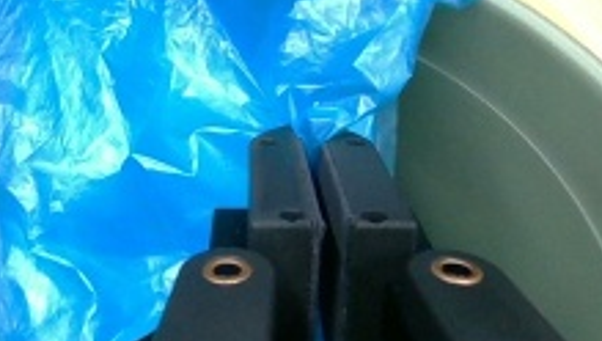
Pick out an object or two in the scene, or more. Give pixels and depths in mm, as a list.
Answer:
- bin (545, 193): 184 mm
- bag (119, 70): 116 mm

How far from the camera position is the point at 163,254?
0.107 m

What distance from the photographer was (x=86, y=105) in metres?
0.111

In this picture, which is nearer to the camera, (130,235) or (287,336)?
(287,336)

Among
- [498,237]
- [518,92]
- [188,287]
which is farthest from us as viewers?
[498,237]

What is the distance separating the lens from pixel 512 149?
189mm

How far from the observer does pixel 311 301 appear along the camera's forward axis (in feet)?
0.263

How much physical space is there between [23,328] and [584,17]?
0.473 m

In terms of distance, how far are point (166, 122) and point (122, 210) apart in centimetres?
1.9

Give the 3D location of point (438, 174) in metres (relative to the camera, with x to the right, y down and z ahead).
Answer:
(0.048, 0.001, 0.215)

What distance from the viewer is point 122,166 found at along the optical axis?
10.9 centimetres

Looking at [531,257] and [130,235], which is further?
[531,257]

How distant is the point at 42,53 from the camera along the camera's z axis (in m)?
0.116

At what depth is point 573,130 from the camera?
17.0 centimetres

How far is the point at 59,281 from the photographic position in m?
0.102

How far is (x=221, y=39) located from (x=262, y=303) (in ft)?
0.232

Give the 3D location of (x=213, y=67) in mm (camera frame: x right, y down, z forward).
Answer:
(-18, -21, 118)

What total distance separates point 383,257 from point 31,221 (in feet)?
0.214
